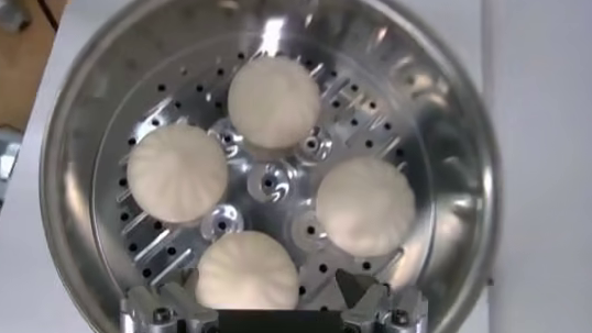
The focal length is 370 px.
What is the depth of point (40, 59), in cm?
131.7
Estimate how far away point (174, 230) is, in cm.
29.6
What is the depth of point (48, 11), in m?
1.156
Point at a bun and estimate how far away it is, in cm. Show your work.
Position in the image: (176, 171)
Edges: (142, 209), (214, 137)
Apparent size = √((214 − 142)² + (209 − 137)²) = 102 px
Physical size ≈ 7.6 cm
Depth = focal length × physical size / apparent size = 370 × 7.6 / 102 = 27.6 cm
